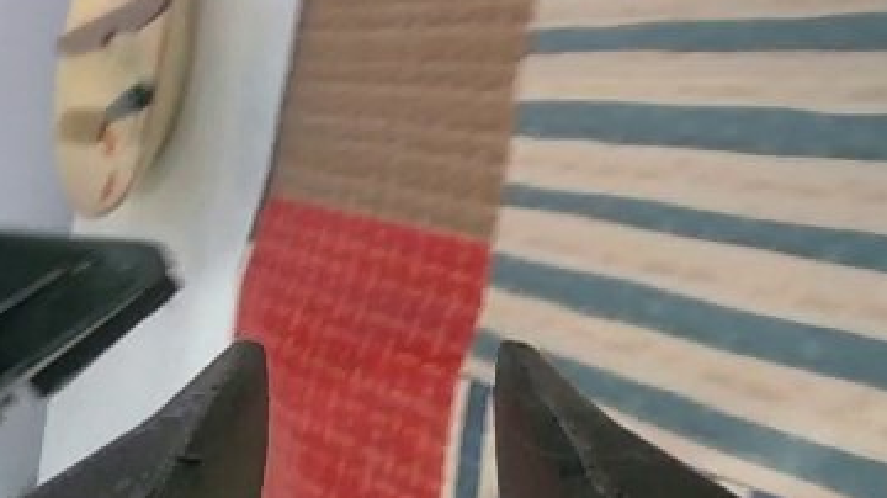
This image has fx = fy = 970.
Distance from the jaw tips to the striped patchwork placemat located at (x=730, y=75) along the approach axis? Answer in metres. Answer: 0.118 metres ahead.
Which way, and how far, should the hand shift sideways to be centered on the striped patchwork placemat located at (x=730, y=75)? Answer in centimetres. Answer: Should be 9.5 centimetres to the right.
